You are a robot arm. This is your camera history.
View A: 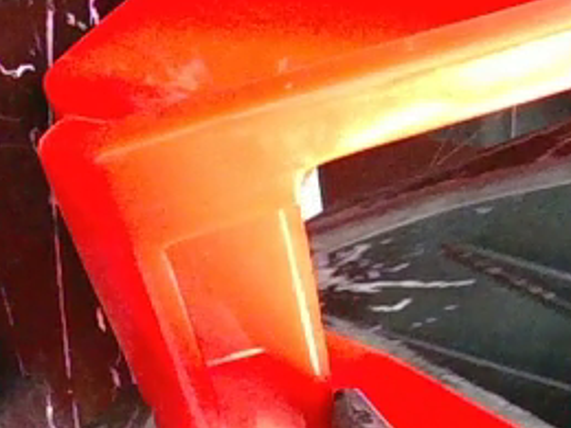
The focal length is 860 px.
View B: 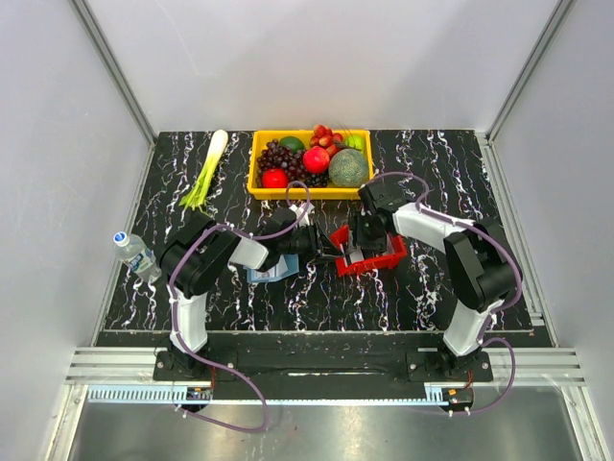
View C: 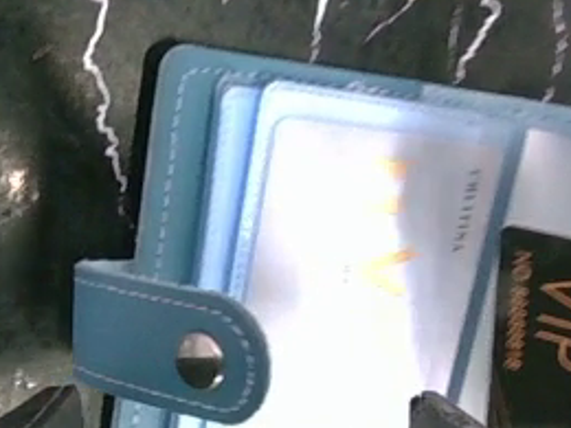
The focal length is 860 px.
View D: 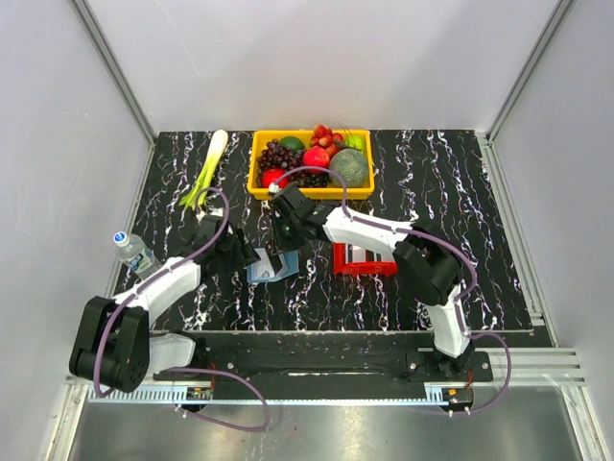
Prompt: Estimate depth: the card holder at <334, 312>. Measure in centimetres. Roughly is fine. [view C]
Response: Somewhere near 18cm.

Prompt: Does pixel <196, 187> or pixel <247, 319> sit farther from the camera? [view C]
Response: Pixel <196, 187> sits farther back.

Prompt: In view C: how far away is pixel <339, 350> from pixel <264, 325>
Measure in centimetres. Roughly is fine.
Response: The distance is about 2cm.

